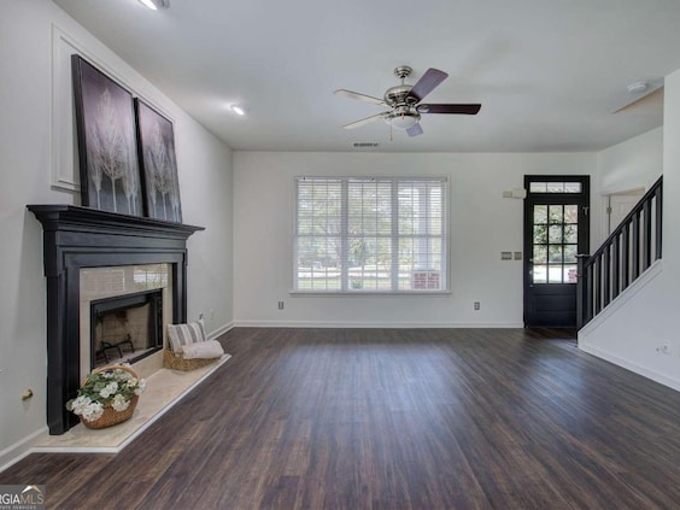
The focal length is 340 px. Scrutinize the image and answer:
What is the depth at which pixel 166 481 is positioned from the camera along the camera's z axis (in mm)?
1853

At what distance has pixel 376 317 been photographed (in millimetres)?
5367

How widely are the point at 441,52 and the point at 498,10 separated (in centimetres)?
52

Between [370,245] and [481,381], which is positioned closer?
[481,381]

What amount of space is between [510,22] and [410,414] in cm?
290

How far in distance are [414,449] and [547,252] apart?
14.6ft

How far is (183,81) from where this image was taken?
3292 mm

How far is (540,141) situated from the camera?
15.5 ft

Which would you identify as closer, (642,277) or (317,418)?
(317,418)

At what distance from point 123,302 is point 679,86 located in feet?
17.4

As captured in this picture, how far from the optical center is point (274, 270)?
17.8ft

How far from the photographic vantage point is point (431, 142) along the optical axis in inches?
190

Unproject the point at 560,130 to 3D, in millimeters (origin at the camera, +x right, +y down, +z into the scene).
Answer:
(2894, -1627, 4289)

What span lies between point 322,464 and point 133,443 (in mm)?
1252

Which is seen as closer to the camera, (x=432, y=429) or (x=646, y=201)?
(x=432, y=429)

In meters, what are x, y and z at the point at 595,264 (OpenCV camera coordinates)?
(3.15, 0.12, 4.01)

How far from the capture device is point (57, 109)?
235 cm

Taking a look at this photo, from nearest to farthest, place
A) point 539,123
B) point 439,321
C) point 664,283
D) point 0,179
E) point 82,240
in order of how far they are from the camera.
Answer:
point 0,179
point 82,240
point 664,283
point 539,123
point 439,321

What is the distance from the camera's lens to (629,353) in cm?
337

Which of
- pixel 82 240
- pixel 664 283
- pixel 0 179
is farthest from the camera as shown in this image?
pixel 664 283

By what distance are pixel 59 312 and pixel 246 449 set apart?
4.90ft

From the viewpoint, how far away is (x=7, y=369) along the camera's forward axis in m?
2.03

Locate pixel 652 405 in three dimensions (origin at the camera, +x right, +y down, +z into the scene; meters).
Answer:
(2.50, 1.21, 2.58)
